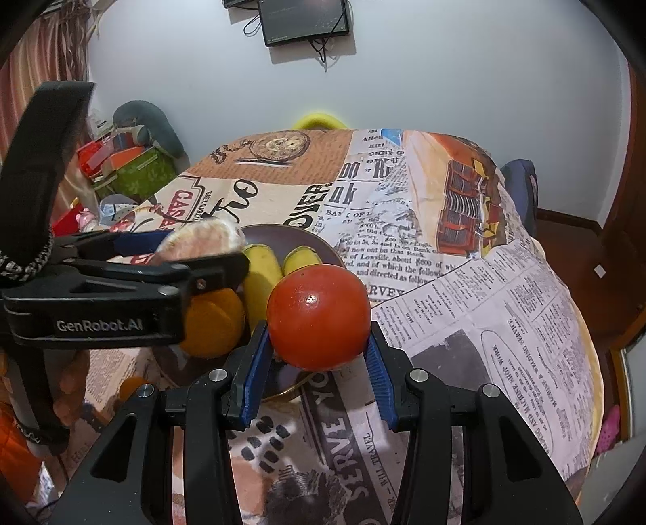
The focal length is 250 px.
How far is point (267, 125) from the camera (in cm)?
117.1
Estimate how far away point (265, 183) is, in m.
0.422
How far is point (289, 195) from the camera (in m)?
0.384
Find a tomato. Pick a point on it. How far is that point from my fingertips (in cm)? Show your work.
Where the fingertips would meet: at (317, 336), depth ≈ 12.9 cm
Tomato: at (319, 309), depth ≈ 9.6 cm
Forward = object depth − fingertip depth = 9.6 − 12.9 = -3.3 cm
Right of the fingertips ≈ 0.0 cm
Down from the fingertips ≈ -2.0 cm
Distance = √(forward² + right² + down²) = √((-3.3)² + 0.0² + (-2.0)²) = 3.9 cm
